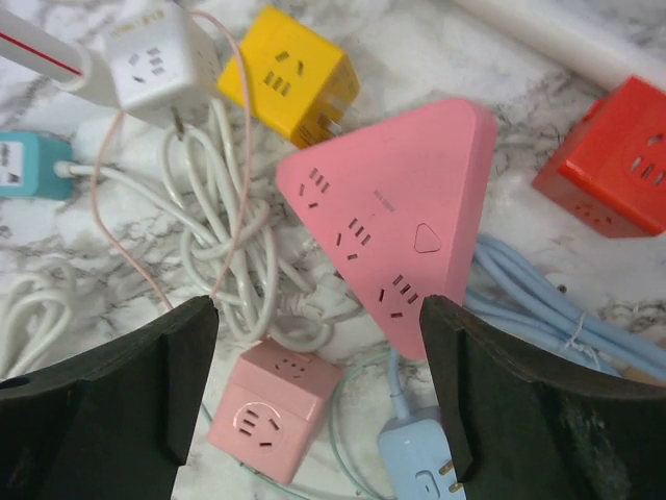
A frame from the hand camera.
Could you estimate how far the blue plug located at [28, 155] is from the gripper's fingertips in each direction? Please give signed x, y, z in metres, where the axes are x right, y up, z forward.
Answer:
[-0.227, 0.093, 0.157]
